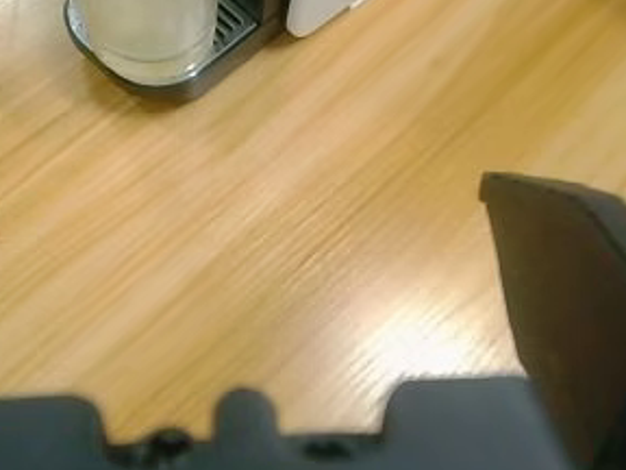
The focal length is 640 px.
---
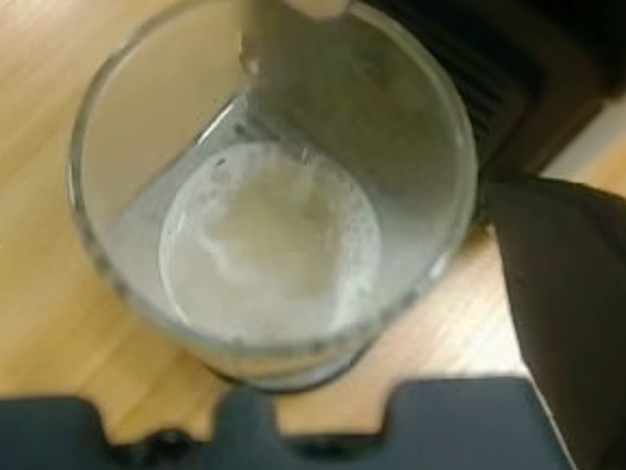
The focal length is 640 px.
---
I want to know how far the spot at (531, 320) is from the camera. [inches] Approx. 4.2 inches
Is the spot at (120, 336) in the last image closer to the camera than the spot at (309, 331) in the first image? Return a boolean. True
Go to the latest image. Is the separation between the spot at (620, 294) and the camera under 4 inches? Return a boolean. True
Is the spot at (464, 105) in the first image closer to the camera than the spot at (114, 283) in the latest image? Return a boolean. False
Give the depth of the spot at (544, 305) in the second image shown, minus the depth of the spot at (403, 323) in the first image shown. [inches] -8.2 inches
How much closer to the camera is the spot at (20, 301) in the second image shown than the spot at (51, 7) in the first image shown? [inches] 5.3 inches
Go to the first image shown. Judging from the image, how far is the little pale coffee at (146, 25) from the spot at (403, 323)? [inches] Approx. 7.0 inches
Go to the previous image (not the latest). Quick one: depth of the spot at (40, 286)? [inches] Approx. 11.2 inches
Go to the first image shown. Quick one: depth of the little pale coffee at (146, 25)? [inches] Approx. 10.8 inches
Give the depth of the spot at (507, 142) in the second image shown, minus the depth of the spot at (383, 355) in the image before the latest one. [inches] -6.5 inches
